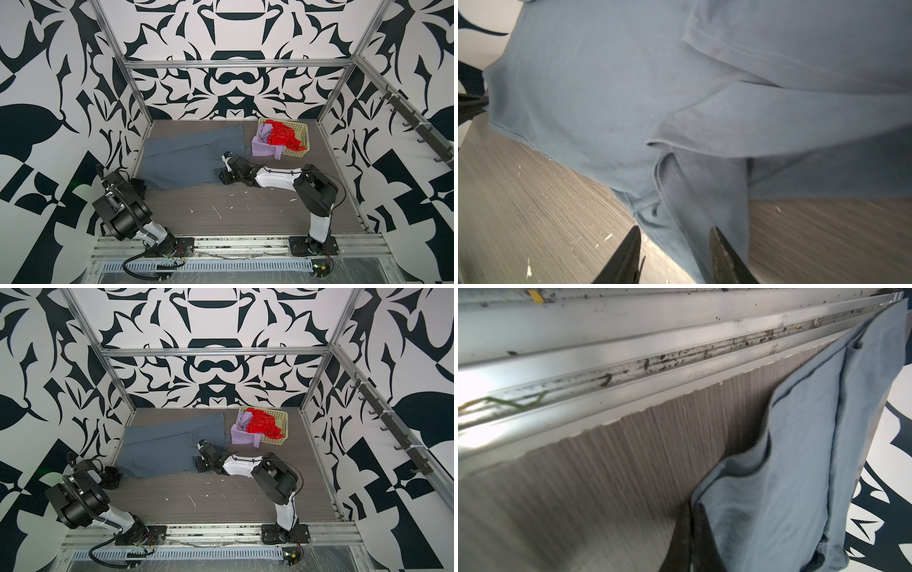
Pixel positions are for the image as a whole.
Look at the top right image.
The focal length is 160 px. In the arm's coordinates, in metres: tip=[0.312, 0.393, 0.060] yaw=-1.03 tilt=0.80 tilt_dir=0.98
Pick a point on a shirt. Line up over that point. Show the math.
Shirt: at (605, 86)
Where the gripper would land: (694, 220)
Offset right in the image ≈ -0.104 m
Offset up in the image ≈ 0.136 m
Image right, in the arm's axes = (cos(yaw), sin(yaw)) = (cos(-1.03), sin(-1.03)) = (0.515, -0.857)
Image up, in the arm's axes = (-sin(yaw), cos(yaw)) = (0.857, 0.515)
Move = offset right × image right + offset up × image up = -0.104 × (0.515, -0.857) + 0.136 × (0.857, 0.515) = (0.063, 0.159) m
New position = tip + move = (0.312, 0.393) + (0.063, 0.159) = (0.375, 0.552) m
Distance to move = √(0.063² + 0.159²) = 0.171 m
Lined up to begin with (within 0.02 m)? 0.171 ≥ 0.02, so no
